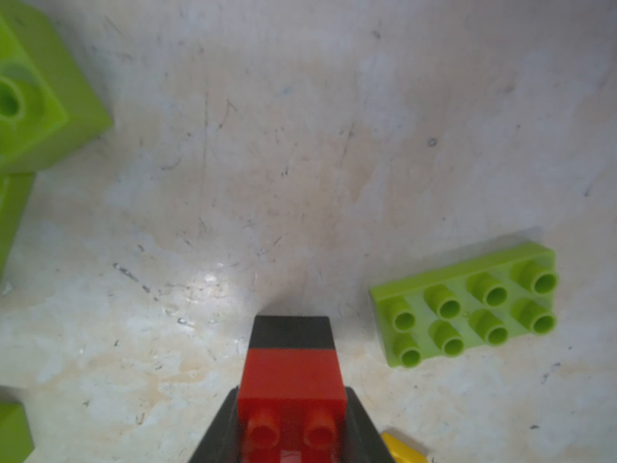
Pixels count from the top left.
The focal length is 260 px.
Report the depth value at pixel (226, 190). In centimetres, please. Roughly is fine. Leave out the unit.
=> 9
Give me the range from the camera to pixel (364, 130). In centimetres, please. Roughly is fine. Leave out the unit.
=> 8
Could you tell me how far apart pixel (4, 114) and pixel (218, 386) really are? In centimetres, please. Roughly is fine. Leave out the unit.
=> 11
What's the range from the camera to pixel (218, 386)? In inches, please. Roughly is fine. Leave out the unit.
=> 4
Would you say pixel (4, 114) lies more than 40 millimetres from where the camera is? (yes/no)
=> Yes
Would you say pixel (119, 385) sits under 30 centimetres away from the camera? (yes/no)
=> Yes
